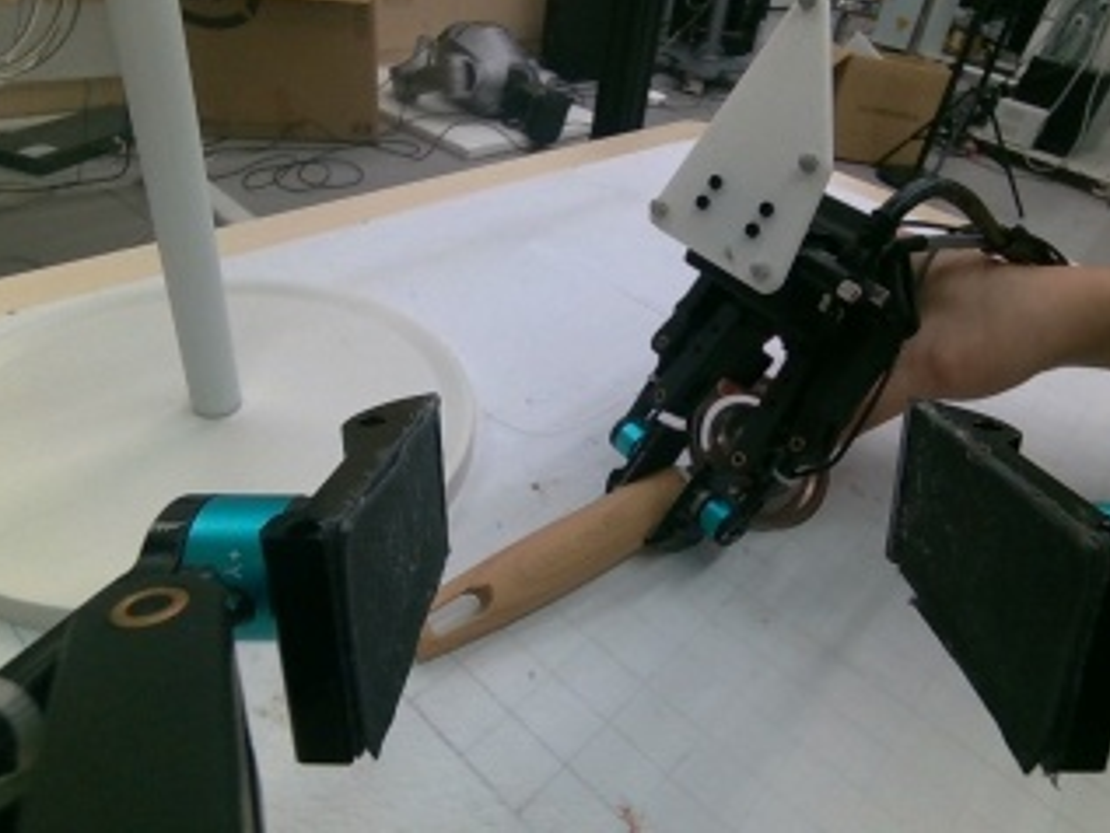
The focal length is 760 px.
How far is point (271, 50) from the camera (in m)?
2.10
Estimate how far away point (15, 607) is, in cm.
22.9
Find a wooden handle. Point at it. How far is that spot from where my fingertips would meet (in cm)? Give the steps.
Where the fingertips would meet: at (660, 461), depth ≈ 11.4 cm
Wooden handle: at (576, 547), depth ≈ 27.2 cm
Forward = object depth − fingertip depth = 27.2 − 11.4 = 15.8 cm
Right of the fingertips ≈ -1.7 cm
Down from the fingertips ≈ 4.1 cm
Straight-line distance = √(forward² + right² + down²) = √(15.8² + (-1.7)² + 4.1²) = 16.4 cm
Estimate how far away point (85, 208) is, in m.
1.74
